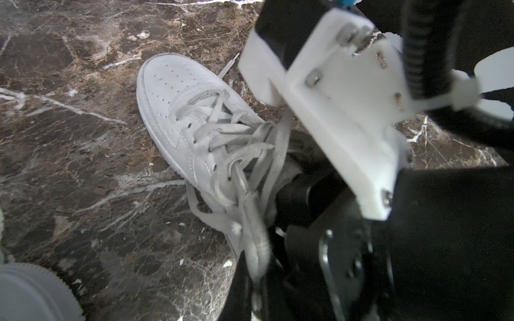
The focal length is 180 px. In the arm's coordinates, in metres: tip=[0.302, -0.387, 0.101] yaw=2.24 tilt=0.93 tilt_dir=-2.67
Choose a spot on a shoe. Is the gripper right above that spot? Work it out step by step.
Shoe: at (180, 106)
Going straight down, the gripper lands at: (229, 252)
Offset right in the picture ≈ -0.054 m
Offset up in the picture ≈ 0.103 m
Picture right, in the arm's axes = (cos(yaw), sin(yaw)) = (cos(2.24), sin(2.24)) = (-0.620, 0.784)
Picture up, in the arm's axes = (-sin(yaw), cos(yaw)) = (-0.784, -0.620)
Move = offset right × picture right + offset up × picture up = -0.054 × (-0.620, 0.784) + 0.103 × (-0.784, -0.620) = (-0.047, -0.106) m
New position = tip + move = (0.302, -0.387) + (-0.047, -0.106) = (0.255, -0.493) m
Distance to move = √((-0.047)² + (-0.106)²) = 0.116 m
Lined up (within 0.02 m)? 0.116 ≥ 0.02, so no
